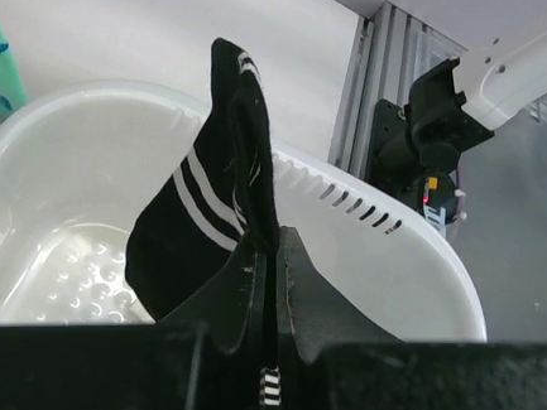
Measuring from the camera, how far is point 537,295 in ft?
2.040

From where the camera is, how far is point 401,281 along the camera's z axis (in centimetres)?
39.6

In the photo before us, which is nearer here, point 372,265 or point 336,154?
point 372,265

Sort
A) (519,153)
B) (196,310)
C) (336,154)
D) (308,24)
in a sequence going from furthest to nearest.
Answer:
1. (519,153)
2. (308,24)
3. (336,154)
4. (196,310)

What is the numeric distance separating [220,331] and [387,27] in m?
0.731

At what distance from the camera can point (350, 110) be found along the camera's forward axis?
0.623m

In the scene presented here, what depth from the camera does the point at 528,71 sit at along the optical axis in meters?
0.413

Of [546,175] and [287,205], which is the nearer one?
[287,205]

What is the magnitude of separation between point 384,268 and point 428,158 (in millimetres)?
157

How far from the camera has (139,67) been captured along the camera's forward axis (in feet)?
1.639

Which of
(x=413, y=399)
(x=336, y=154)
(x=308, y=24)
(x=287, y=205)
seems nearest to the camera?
(x=413, y=399)

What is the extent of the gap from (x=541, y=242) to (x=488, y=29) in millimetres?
337

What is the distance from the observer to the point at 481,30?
0.759 meters

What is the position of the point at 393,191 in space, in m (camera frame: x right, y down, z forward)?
(0.136, -0.016, 0.563)

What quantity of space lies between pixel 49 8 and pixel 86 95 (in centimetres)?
25.4

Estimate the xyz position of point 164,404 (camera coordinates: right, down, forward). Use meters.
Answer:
(-0.007, 0.013, 0.032)

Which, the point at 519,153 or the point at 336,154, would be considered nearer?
the point at 336,154

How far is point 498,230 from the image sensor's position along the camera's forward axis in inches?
25.24

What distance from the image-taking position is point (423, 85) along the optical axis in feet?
1.627

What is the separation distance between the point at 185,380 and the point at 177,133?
1.022 ft

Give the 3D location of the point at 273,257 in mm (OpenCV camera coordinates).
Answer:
(0, 12, 116)

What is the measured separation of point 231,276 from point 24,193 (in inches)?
10.38

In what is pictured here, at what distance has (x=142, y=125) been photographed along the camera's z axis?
327mm
